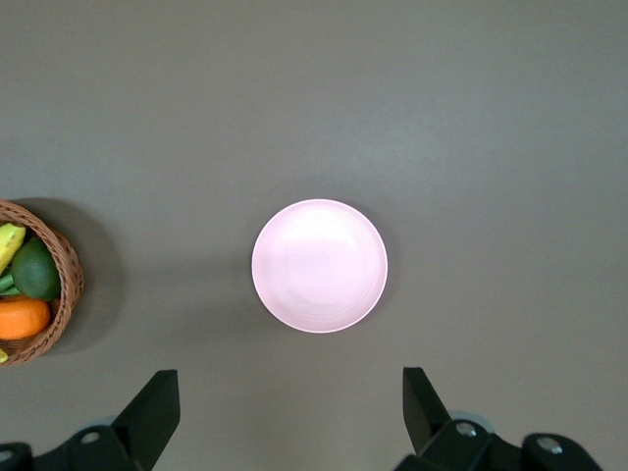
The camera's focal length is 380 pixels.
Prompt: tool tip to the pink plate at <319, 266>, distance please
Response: 40.7 cm

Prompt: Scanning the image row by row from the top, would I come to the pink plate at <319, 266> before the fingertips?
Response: yes

